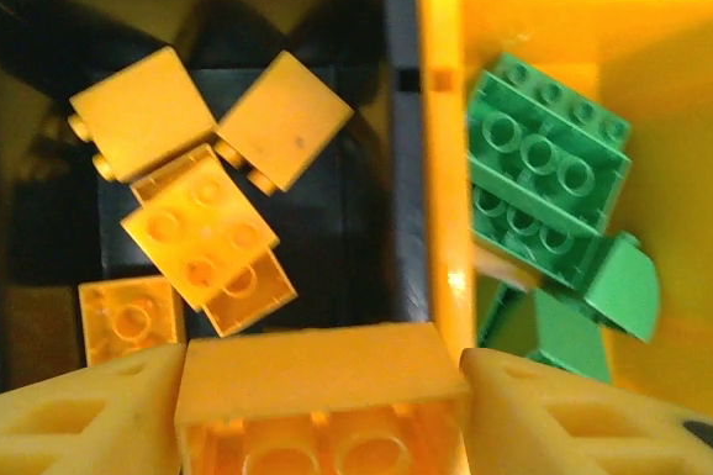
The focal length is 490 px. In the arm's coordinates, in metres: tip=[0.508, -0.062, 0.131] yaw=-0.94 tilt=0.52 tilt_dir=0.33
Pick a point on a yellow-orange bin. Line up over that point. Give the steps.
Yellow-orange bin: pixel (629, 35)
Where the gripper would land: (325, 371)
Gap right in the image ≈ 0.122 m
Gap up in the image ≈ 0.096 m
Image right, in the arm's axes = (cos(yaw), sin(yaw)) = (cos(-0.94), sin(-0.94)) = (0.590, -0.808)
Image up, in the arm's axes = (-sin(yaw), cos(yaw)) = (0.808, 0.590)
Move = gap right × image right + gap up × image up = 0.122 × (0.590, -0.808) + 0.096 × (0.808, 0.590) = (0.150, -0.042) m
Target = tip + move = (0.508, -0.062) + (0.150, -0.042) = (0.658, -0.104) m
Distance to move = √(0.150² + (-0.042)²) = 0.156 m
Already lined up (within 0.02 m)? 0.156 ≥ 0.02, so no
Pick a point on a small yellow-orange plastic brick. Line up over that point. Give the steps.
Small yellow-orange plastic brick: pixel (289, 115)
Where the gripper would land: (325, 371)
Gap right in the image ≈ -0.001 m
Gap up in the image ≈ 0.065 m
Image right, in the arm's axes = (cos(yaw), sin(yaw)) = (cos(-0.94), sin(-0.94)) = (0.590, -0.808)
Image up, in the arm's axes = (-sin(yaw), cos(yaw)) = (0.808, 0.590)
Move = gap right × image right + gap up × image up = -0.001 × (0.590, -0.808) + 0.065 × (0.808, 0.590) = (0.052, 0.039) m
Target = tip + move = (0.508, -0.062) + (0.052, 0.039) = (0.560, -0.023) m
Distance to move = √(0.052² + 0.039²) = 0.065 m
Already lined up (within 0.02 m)? 0.065 ≥ 0.02, so no
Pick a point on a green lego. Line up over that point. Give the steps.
Green lego: pixel (544, 147)
Where the gripper would land: (325, 371)
Gap right in the image ≈ 0.090 m
Gap up in the image ≈ 0.055 m
Image right, in the arm's axes = (cos(yaw), sin(yaw)) = (cos(-0.94), sin(-0.94)) = (0.590, -0.808)
Image up, in the arm's axes = (-sin(yaw), cos(yaw)) = (0.808, 0.590)
Move = gap right × image right + gap up × image up = 0.090 × (0.590, -0.808) + 0.055 × (0.808, 0.590) = (0.098, -0.040) m
Target = tip + move = (0.508, -0.062) + (0.098, -0.040) = (0.606, -0.102) m
Distance to move = √(0.098² + (-0.040)²) = 0.106 m
Already lined up (within 0.02 m)? 0.106 ≥ 0.02, so no
